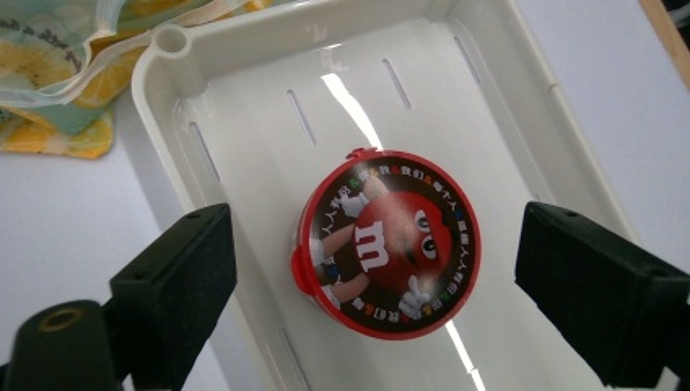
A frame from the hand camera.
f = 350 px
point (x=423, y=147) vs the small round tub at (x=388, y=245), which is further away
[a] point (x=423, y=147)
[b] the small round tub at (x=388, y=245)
a
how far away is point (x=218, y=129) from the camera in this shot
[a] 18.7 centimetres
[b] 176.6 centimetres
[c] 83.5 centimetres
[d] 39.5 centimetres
a
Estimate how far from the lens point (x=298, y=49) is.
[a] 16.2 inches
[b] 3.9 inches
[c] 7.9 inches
c
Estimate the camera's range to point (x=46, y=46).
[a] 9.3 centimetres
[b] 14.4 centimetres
b
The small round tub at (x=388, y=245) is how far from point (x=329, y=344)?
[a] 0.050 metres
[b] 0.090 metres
b
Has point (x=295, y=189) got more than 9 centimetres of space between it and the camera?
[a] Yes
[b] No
a
